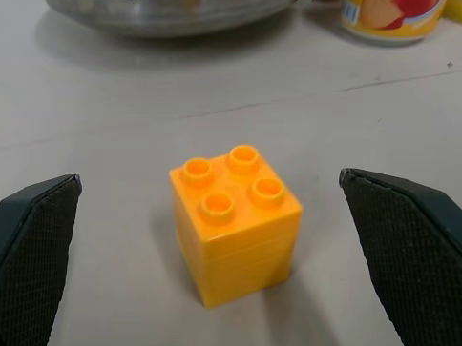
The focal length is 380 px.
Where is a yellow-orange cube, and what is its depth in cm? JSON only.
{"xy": [236, 224], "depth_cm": 10.8}
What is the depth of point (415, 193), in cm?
7.5
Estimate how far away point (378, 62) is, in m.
0.253
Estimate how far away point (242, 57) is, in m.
0.266
